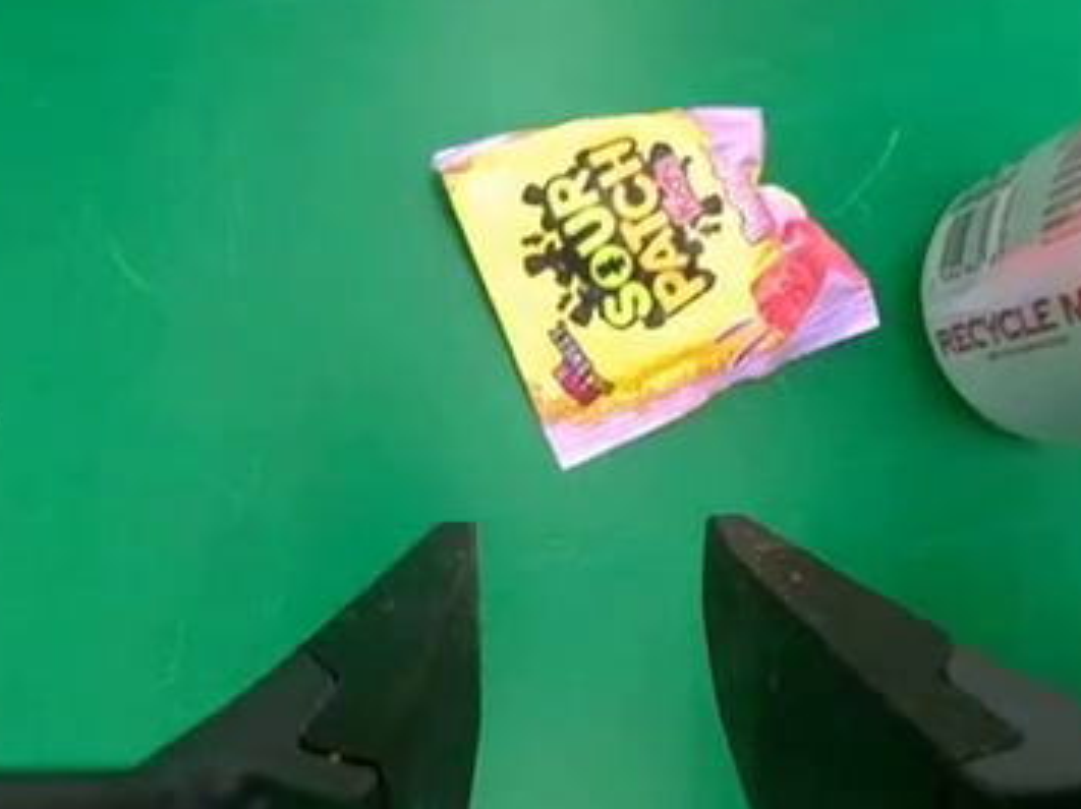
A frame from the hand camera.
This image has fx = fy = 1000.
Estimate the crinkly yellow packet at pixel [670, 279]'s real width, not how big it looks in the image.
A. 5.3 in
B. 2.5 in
B

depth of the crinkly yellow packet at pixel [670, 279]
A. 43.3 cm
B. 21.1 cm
B

